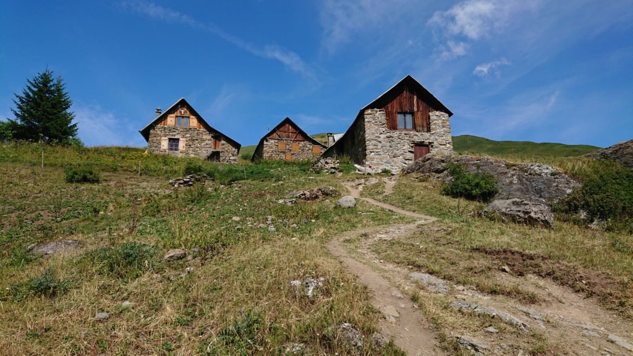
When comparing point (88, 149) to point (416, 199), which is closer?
point (416, 199)

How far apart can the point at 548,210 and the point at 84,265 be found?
51.2 feet

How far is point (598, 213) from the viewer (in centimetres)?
1235

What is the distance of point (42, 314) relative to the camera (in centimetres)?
479

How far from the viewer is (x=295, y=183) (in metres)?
20.8

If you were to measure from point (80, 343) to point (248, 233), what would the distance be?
585 cm

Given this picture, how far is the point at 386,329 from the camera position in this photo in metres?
4.65

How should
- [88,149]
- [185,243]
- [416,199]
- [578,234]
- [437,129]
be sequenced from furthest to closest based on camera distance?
[88,149] → [437,129] → [416,199] → [578,234] → [185,243]

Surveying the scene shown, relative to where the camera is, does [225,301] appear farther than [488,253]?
No

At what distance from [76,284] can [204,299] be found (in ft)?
8.72

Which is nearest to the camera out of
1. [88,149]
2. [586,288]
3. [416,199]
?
[586,288]

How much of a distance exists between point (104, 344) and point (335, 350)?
3293 millimetres

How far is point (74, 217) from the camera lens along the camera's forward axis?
13164 mm

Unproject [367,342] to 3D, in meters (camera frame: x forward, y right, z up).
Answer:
(4.23, 0.74, -2.38)

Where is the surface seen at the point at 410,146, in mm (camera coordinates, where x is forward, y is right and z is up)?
(25891, 8286, 2762)

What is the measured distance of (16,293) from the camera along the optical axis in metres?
5.41

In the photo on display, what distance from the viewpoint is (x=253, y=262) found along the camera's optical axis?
6.93 m

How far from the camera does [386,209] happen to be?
14.8 m

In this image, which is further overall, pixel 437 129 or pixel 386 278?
pixel 437 129

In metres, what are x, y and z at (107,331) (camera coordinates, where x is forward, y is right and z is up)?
(4.48, -3.20, -2.35)

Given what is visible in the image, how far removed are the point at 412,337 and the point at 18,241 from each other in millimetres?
12508

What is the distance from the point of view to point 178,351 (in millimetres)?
4059

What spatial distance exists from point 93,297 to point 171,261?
1.93 meters
